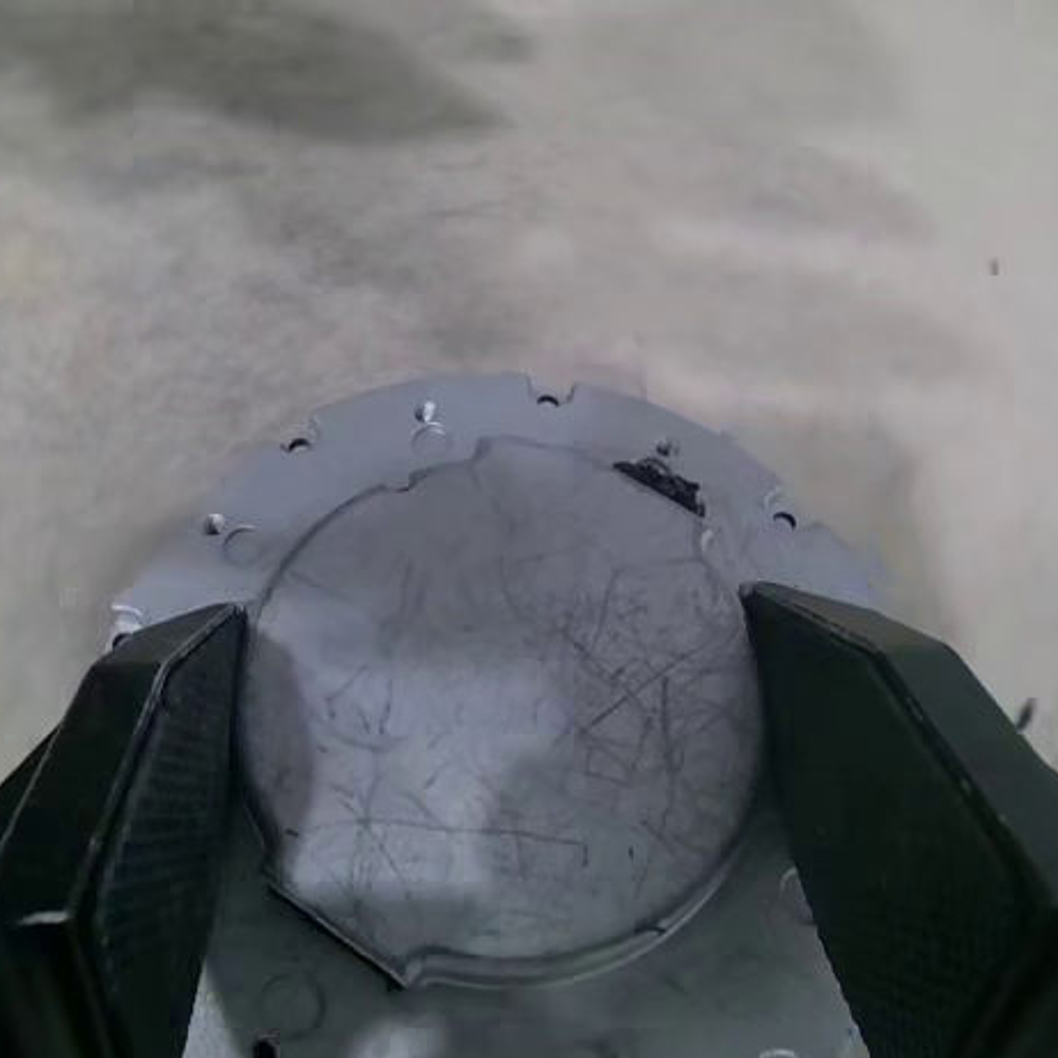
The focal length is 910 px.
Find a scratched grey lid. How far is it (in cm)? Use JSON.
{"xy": [501, 712], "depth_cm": 9.6}
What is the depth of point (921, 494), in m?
0.151
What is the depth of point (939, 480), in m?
0.152
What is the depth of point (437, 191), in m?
0.184
